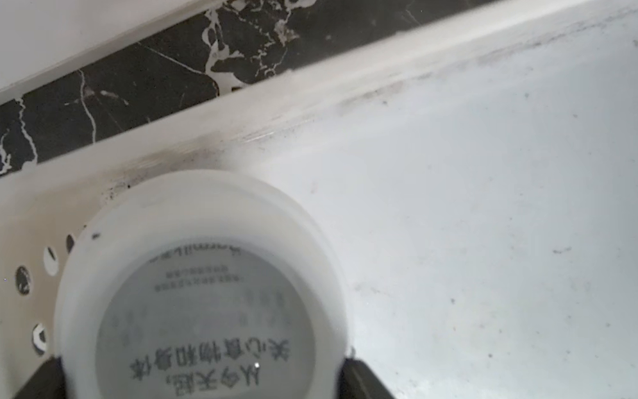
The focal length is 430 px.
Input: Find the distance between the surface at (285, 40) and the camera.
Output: I'd say 0.16 m.
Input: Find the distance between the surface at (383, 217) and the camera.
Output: I'd say 0.18 m.
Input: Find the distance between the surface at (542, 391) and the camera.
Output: I'd say 0.20 m.
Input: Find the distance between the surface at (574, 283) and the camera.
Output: I'd say 0.20 m.
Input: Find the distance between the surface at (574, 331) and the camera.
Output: I'd say 0.20 m.
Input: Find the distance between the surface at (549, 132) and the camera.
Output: I'd say 0.19 m.
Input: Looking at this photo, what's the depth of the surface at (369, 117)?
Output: Around 0.17 m.
